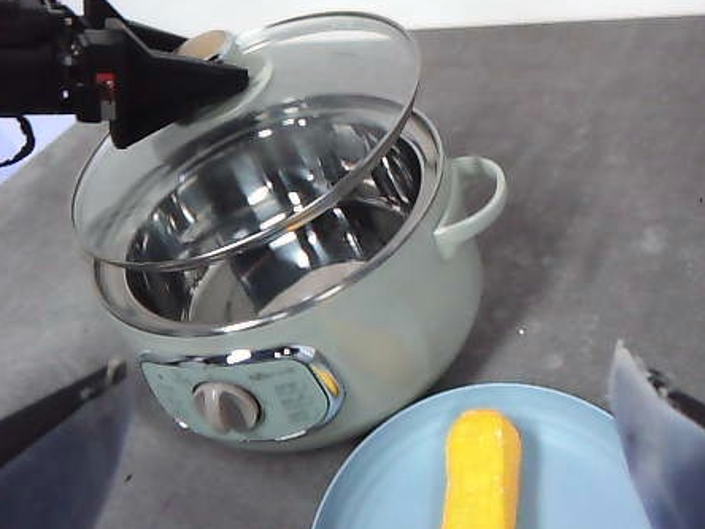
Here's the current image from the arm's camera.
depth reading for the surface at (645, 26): 720mm
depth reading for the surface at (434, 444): 436mm
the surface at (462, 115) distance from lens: 702mm
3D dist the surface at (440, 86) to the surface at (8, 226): 503mm
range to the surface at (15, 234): 800mm
